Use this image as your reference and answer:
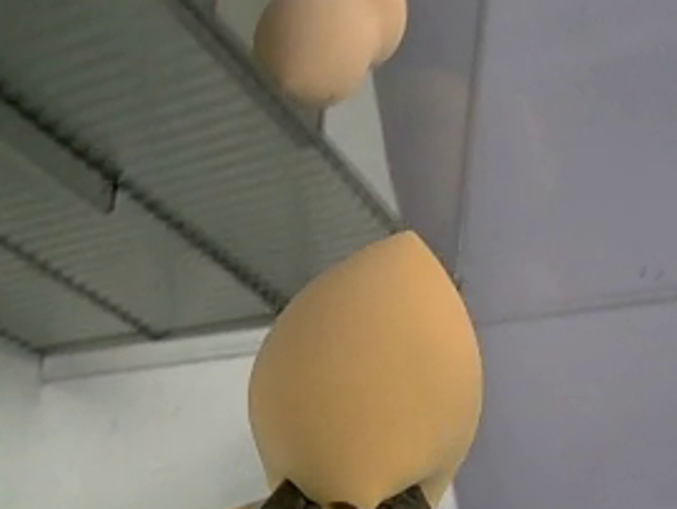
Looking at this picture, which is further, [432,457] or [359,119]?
[359,119]

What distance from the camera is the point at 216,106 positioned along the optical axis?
20.1 centimetres

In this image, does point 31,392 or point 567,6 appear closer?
point 31,392

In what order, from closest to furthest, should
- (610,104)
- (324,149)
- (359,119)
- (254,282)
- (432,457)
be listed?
(432,457), (324,149), (254,282), (359,119), (610,104)

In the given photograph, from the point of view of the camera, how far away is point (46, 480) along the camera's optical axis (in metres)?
0.339

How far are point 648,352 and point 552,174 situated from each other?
5.47 inches

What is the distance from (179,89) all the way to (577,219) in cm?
51.7

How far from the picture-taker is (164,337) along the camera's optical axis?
1.035 feet

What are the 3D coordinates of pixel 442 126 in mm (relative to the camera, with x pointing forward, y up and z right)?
(306, 38, 32)

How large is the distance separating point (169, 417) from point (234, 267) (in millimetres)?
161

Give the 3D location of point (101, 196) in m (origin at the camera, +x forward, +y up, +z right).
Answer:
(0.232, 0.013, -0.054)

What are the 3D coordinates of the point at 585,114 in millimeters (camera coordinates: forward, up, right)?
(668, 92, 165)

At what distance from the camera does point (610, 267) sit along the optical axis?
0.671 meters

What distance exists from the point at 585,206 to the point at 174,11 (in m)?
0.535

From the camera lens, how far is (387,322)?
142 mm

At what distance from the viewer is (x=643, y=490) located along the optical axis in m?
0.678

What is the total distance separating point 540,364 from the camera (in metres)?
0.699

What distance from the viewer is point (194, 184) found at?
229mm

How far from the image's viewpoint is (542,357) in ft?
2.287

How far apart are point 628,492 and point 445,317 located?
593mm

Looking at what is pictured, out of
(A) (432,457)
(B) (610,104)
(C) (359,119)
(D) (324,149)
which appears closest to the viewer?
(A) (432,457)

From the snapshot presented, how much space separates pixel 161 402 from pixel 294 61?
0.181m

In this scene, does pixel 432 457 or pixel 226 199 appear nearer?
pixel 432 457
